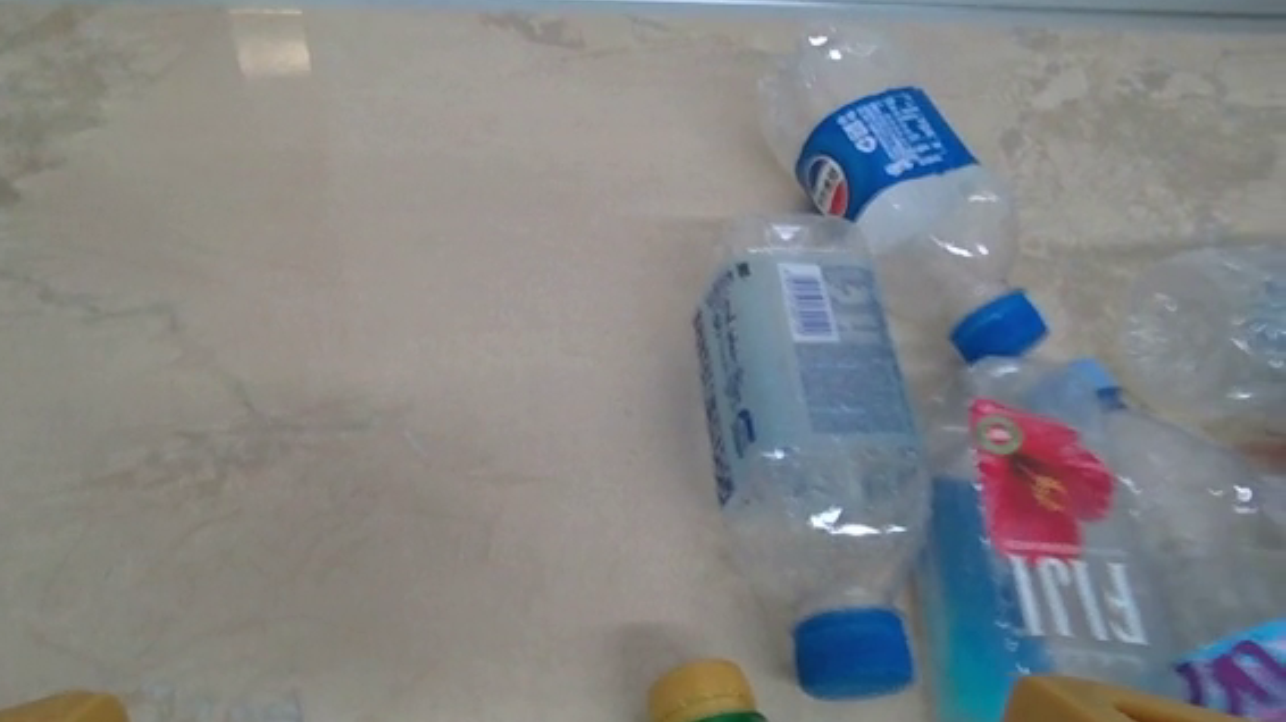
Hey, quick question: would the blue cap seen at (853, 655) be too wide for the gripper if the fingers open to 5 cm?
no

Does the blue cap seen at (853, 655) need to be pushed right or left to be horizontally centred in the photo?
left

